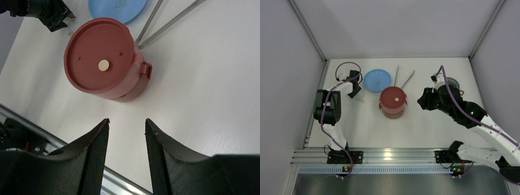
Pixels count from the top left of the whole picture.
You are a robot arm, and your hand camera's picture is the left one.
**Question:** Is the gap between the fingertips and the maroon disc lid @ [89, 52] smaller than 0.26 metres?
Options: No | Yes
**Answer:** Yes

